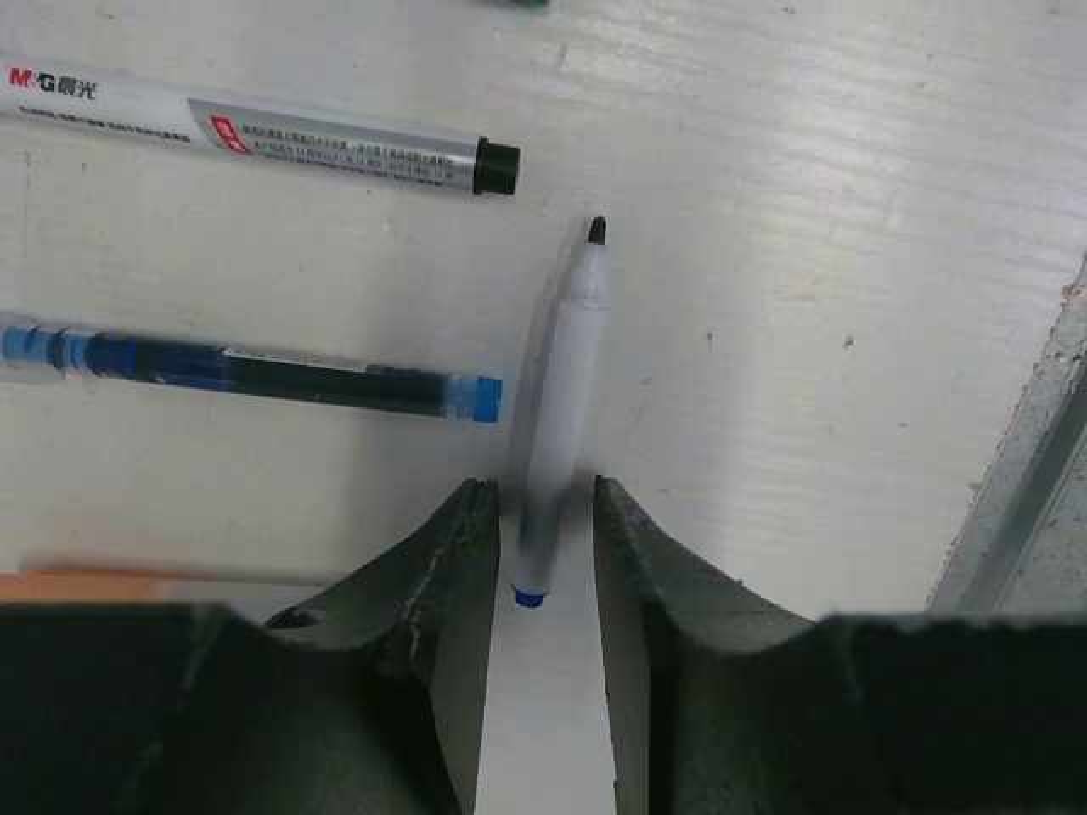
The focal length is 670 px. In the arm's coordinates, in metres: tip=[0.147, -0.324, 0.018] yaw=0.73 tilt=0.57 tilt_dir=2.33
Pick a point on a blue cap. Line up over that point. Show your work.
Blue cap: at (530, 601)
Spot straight below the gripper: (544, 494)
Gap right in the image ≈ -0.003 m
Gap up in the image ≈ -0.026 m
Image right, in the arm's axes = (cos(yaw), sin(yaw)) = (cos(0.73), sin(0.73)) = (0.745, 0.667)
Image up, in the arm's axes = (-sin(yaw), cos(yaw)) = (-0.667, 0.745)
Move = gap right * image right + gap up * image up = -0.003 * (0.745, 0.667) + (-0.026) * (-0.667, 0.745) = (0.015, -0.021) m
Goal = tip + move = (0.147, -0.324) + (0.015, -0.021) = (0.162, -0.345) m
Distance to move = sqrt(0.015^2 + (-0.021)^2) = 0.026 m
Already lined up (within 0.02 m)? 0.026 >= 0.02, so no
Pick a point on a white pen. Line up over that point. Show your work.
White pen: at (571, 357)
Spot straight below the gripper: (544, 494)
Gap right in the image ≈ 0.006 m
Gap up in the image ≈ 0.032 m
Image right, in the arm's axes = (cos(yaw), sin(yaw)) = (cos(0.73), sin(0.73)) = (0.745, 0.667)
Image up, in the arm's axes = (-sin(yaw), cos(yaw)) = (-0.667, 0.745)
Move = gap right * image right + gap up * image up = 0.006 * (0.745, 0.667) + 0.032 * (-0.667, 0.745) = (-0.017, 0.028) m
Goal = tip + move = (0.147, -0.324) + (-0.017, 0.028) = (0.130, -0.296) m
Distance to move = sqrt((-0.017)^2 + 0.028^2) = 0.033 m
Already lined up (within 0.02 m)? 0.033 >= 0.02, so no
